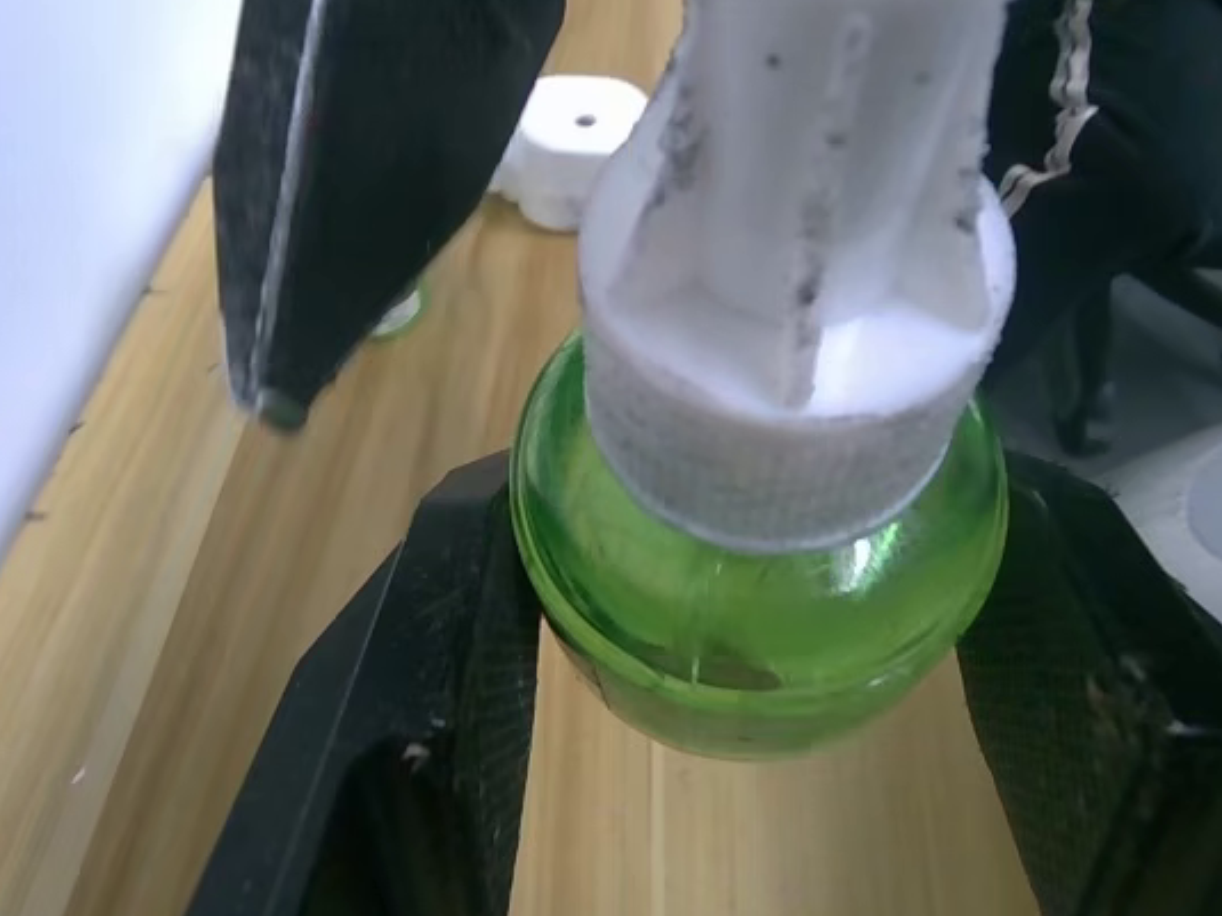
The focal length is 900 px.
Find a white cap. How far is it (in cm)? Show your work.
Pixel: (798, 252)
Endpoints: (593, 195), (997, 203)
Size in the image = √((997 - 593)² + (203 - 195)²) = 404 px
Real size ≈ 2.5 cm
Depth = focal length × real size / size in the image = 900 × 2.5 / 404 = 5.6 cm
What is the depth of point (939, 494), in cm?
6.7
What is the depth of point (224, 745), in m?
0.232
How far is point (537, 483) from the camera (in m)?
0.071
